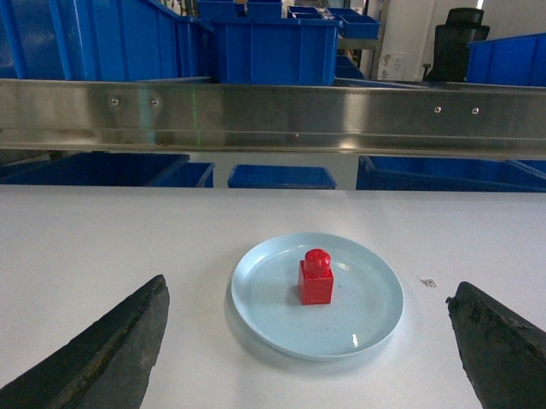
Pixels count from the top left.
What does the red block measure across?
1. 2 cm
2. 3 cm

2

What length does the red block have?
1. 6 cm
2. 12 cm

1

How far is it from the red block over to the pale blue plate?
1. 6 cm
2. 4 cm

1

